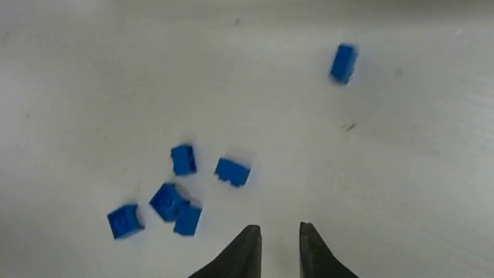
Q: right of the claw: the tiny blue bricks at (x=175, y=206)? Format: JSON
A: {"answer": false}
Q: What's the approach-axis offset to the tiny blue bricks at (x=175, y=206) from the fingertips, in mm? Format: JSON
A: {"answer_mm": 52}
